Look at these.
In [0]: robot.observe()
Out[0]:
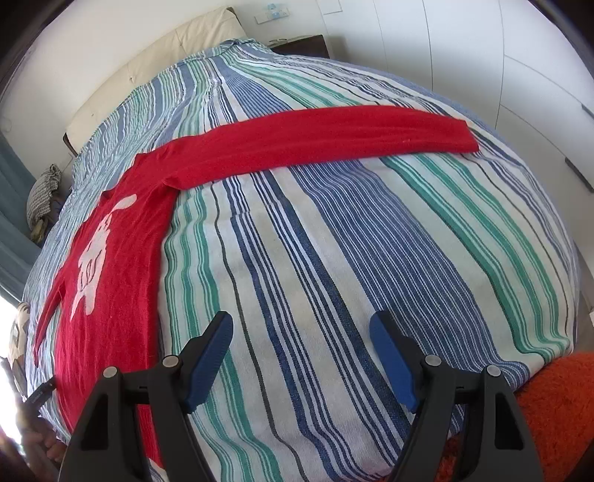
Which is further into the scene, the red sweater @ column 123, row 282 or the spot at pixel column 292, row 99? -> the spot at pixel column 292, row 99
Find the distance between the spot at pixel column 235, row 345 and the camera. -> 12.5cm
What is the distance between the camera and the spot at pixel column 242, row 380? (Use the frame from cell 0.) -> 11.3cm
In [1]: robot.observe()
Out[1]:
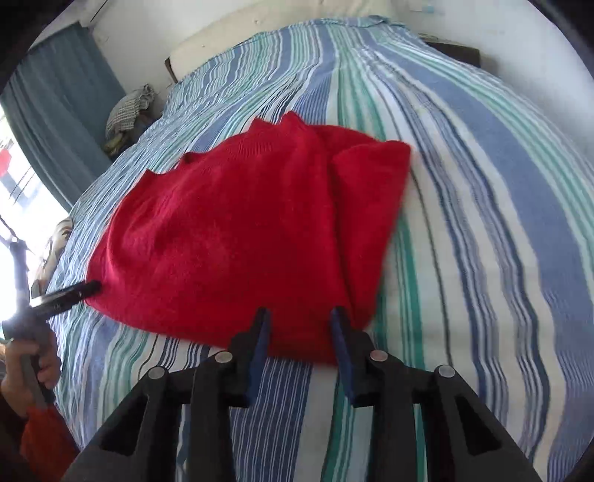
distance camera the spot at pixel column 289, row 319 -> 11.1cm
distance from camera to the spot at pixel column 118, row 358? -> 14.1cm
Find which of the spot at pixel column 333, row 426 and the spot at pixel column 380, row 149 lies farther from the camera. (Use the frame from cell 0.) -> the spot at pixel column 380, row 149
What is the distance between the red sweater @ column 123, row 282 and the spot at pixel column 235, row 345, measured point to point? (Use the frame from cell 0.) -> 15.1cm
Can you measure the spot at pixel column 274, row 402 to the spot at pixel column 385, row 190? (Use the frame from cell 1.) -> 13.7cm
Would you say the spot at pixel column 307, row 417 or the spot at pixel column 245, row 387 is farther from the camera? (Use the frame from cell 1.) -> the spot at pixel column 307, row 417
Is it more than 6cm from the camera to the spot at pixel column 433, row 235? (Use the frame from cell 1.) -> yes
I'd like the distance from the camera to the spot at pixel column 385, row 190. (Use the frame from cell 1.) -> 13.2cm
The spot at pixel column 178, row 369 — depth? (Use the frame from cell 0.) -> 6.5cm
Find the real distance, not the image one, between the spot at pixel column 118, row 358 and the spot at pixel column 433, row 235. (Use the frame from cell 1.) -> 26.5cm
